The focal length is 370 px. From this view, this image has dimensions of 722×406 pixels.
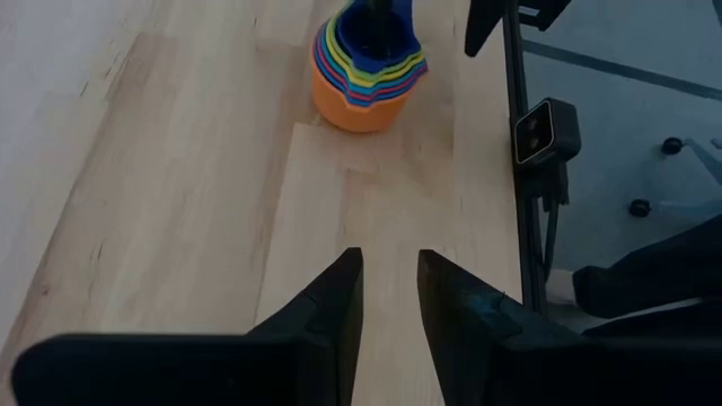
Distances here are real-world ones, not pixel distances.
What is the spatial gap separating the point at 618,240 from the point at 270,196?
141.7cm

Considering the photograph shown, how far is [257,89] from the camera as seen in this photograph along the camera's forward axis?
1.002ft

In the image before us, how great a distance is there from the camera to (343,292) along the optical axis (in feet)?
0.25

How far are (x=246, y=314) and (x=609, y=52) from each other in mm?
1990

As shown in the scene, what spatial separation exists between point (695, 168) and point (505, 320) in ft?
6.41

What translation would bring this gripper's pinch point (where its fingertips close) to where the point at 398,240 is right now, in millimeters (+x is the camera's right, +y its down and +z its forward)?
(17, 7, 174)

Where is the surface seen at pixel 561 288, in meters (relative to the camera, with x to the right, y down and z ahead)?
(0.606, 0.248, 1.111)

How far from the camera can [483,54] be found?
0.37 metres

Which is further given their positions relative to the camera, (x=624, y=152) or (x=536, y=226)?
(x=624, y=152)

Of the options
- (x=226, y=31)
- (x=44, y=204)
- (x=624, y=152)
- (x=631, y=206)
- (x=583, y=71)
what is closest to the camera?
(x=44, y=204)

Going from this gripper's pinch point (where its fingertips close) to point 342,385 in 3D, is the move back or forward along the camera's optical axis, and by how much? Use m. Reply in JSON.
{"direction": "back", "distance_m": 0.045}

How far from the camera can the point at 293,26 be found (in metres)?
0.34

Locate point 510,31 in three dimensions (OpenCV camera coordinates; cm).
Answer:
(15.9, -19.1, 39.3)

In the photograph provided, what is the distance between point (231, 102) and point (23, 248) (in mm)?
171

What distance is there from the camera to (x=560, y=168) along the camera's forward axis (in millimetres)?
287

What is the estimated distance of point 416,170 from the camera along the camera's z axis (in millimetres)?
308

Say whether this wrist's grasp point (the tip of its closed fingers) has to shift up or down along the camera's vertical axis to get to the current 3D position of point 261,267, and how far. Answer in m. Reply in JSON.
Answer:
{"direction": "down", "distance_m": 0.024}

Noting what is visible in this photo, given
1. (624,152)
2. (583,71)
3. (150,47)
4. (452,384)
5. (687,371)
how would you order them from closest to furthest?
(687,371), (452,384), (150,47), (624,152), (583,71)

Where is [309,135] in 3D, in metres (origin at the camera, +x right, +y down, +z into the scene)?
(-0.044, -0.058, 0.300)

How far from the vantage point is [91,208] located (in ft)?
0.81

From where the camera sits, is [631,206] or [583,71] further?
[583,71]

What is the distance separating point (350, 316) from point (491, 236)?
10.02 inches

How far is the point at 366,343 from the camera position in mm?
252

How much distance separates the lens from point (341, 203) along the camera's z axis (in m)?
0.28

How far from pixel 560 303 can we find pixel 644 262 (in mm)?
275

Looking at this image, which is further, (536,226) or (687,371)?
(536,226)

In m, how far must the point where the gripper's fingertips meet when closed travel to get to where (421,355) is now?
0.17
